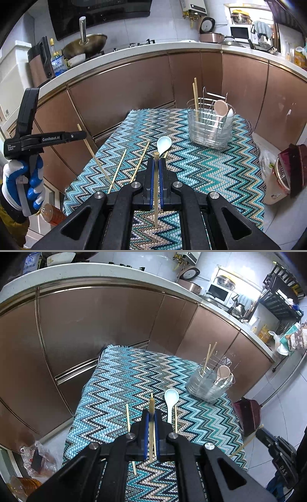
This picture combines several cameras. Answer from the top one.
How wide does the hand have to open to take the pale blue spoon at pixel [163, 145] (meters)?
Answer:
roughly 0.055 m
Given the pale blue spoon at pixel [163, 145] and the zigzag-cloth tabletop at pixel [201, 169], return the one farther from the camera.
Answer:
The pale blue spoon is further.
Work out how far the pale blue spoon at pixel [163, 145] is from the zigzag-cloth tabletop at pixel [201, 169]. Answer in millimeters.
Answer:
Somewhere around 147 mm.
